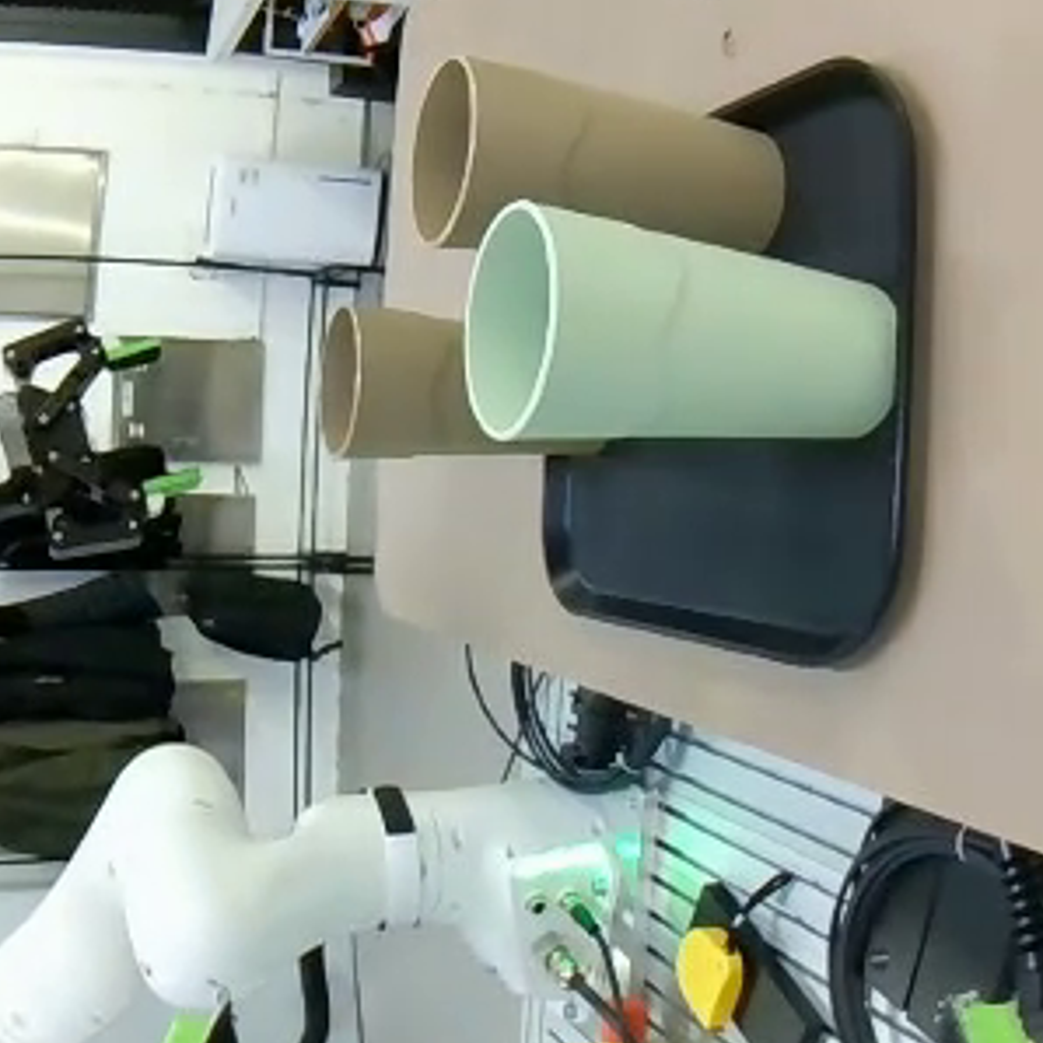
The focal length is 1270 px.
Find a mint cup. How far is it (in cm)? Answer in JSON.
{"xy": [610, 330], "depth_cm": 42.0}
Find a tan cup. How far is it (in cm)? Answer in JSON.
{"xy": [502, 134], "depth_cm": 48.2}
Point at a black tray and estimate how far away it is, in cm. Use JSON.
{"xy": [757, 547], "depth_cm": 58.9}
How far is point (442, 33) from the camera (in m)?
0.984
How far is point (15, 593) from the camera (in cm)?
382.0
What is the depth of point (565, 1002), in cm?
103.3
